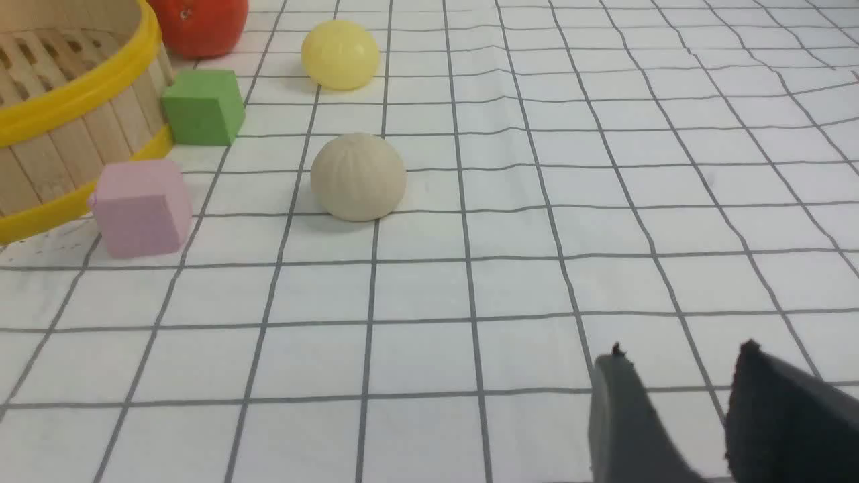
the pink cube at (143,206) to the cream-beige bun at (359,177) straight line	10.4 cm
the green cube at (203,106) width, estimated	5.0 cm
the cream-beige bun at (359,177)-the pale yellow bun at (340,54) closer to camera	The cream-beige bun
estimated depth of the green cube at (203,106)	36.8 cm
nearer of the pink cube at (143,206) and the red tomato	The pink cube
